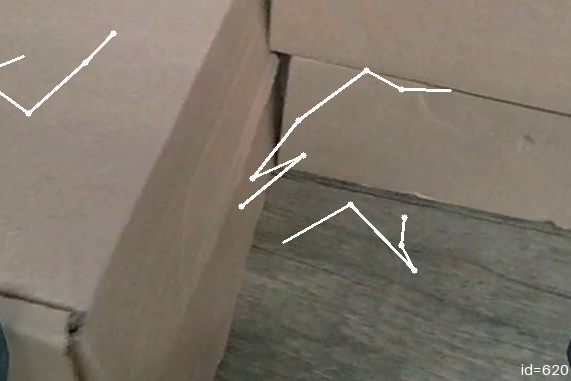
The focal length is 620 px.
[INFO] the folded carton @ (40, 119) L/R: Left
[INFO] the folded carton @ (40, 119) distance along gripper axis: 0.051m
